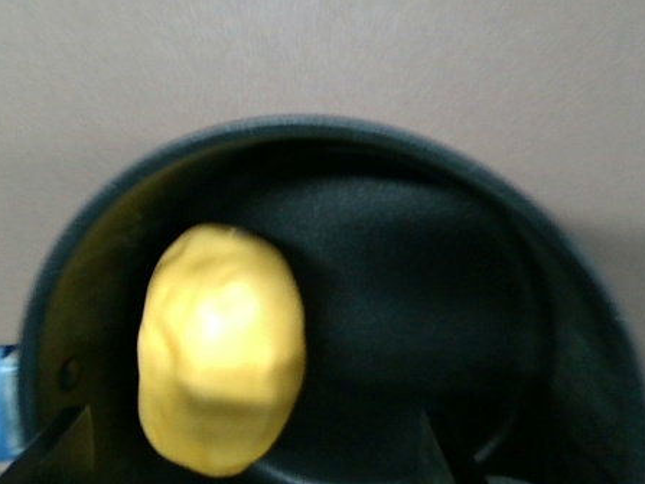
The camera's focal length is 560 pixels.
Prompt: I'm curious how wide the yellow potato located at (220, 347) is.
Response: roughly 5.6 centimeters

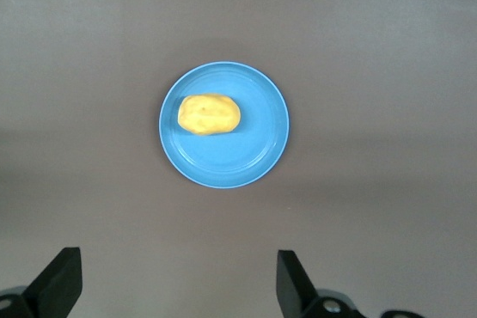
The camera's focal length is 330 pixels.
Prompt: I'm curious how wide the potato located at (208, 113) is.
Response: roughly 5.8 centimeters

